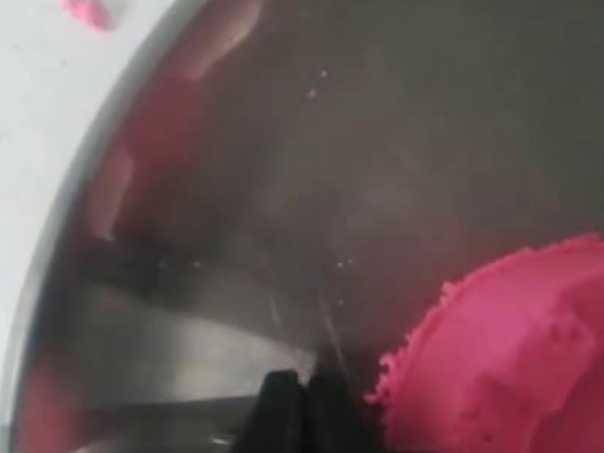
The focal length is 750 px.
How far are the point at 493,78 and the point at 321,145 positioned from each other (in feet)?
0.112

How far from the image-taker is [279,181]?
0.140 m

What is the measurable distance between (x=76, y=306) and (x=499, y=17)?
95 mm

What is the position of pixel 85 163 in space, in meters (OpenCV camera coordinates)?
(-0.041, -0.012, 0.141)

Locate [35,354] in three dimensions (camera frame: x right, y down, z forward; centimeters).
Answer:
(-5.0, 2.4, 14.0)

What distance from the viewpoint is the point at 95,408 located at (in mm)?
139

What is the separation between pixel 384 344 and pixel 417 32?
5.8cm

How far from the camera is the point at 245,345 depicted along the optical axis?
0.455 ft

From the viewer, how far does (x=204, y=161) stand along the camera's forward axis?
0.460 ft

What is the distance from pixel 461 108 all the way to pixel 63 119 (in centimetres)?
7.5

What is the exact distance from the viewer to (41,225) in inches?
5.53

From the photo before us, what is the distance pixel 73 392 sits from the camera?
0.456 ft

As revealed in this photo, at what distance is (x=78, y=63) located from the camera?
141 mm

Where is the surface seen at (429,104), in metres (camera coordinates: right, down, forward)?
(0.024, -0.023, 0.140)

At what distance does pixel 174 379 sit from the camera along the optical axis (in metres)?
0.138

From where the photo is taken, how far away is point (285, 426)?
96 mm

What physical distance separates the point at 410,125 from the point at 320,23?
2.5 centimetres

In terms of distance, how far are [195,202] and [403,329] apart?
0.149 feet
